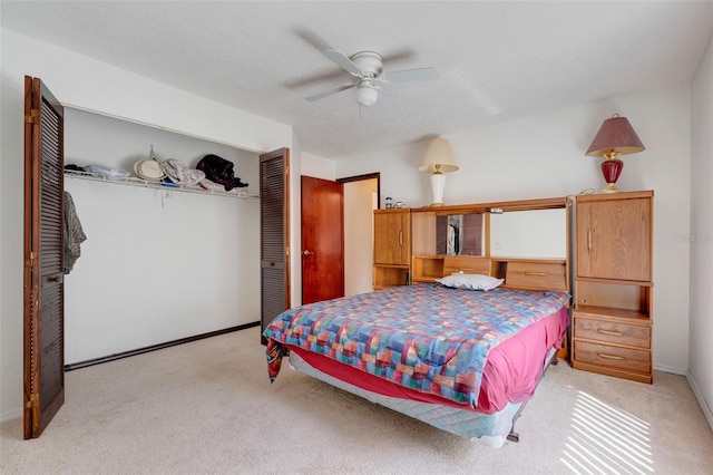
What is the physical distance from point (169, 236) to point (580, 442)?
4.05 metres

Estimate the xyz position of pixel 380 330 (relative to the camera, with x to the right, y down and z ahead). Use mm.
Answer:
(139, 539, 1956)

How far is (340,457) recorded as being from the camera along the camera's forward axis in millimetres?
1769

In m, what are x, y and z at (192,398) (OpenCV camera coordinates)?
(-1.20, 1.18, 2.46)

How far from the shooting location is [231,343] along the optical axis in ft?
12.5

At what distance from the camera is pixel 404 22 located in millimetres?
2053

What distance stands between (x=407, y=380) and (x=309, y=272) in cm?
337

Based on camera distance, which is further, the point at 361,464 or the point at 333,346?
the point at 333,346

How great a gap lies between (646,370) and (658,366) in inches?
19.8

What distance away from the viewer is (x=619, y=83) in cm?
286

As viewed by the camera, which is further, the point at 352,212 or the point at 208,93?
the point at 352,212

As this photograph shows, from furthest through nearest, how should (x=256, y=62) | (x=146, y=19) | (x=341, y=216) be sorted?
1. (x=341, y=216)
2. (x=256, y=62)
3. (x=146, y=19)

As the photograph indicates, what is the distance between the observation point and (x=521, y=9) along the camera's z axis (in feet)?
6.39

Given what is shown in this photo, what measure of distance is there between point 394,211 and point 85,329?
348 cm

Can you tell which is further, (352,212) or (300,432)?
(352,212)

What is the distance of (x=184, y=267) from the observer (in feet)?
13.0

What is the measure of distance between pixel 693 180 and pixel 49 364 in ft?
16.1

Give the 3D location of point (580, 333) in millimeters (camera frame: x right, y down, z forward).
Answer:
(1934, 830, 2906)

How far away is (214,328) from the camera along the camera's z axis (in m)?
4.20

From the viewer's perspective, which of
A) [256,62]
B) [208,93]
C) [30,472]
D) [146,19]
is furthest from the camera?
[208,93]

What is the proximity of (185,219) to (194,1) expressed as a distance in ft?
8.47

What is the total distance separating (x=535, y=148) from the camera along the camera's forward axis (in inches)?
143

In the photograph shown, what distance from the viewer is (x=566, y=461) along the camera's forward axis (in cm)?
173
